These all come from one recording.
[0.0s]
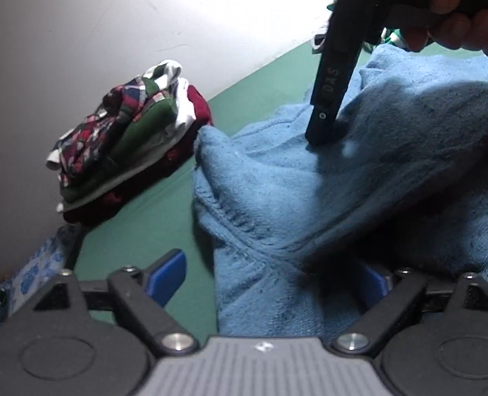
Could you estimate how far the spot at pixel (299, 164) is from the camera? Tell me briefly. Approximately 0.224 metres.
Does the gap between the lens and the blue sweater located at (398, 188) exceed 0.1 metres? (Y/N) Y
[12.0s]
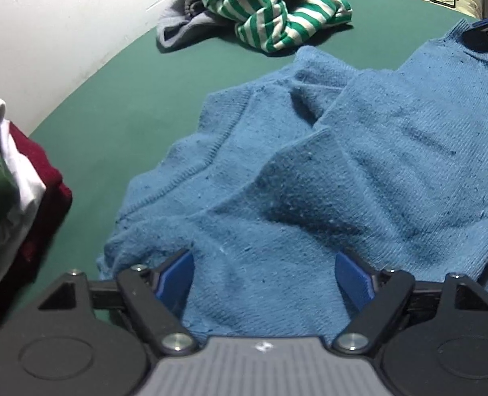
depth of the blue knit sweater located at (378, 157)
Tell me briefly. That's 0.172 metres.
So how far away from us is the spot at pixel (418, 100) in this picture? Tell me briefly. Roughly 0.179 metres from the viewpoint.
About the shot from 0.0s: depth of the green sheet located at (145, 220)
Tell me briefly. 0.342 metres, roughly.
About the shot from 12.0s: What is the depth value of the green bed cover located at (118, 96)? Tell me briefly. The camera is 0.320 metres from the green bed cover located at (118, 96).
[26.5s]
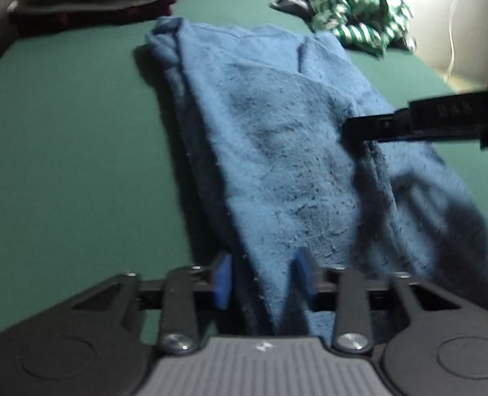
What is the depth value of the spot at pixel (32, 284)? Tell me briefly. I'd estimate 0.142 metres.
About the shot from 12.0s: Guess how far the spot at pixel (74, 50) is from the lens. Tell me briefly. Depth: 0.340 metres.
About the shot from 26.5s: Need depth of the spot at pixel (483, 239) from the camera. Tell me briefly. 0.190 metres from the camera.
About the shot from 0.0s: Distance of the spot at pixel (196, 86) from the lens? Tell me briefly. 0.555 metres.
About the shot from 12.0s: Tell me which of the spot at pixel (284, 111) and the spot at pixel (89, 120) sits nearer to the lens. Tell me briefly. That's the spot at pixel (284, 111).
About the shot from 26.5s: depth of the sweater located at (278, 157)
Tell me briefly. The camera is 0.208 metres from the sweater located at (278, 157).
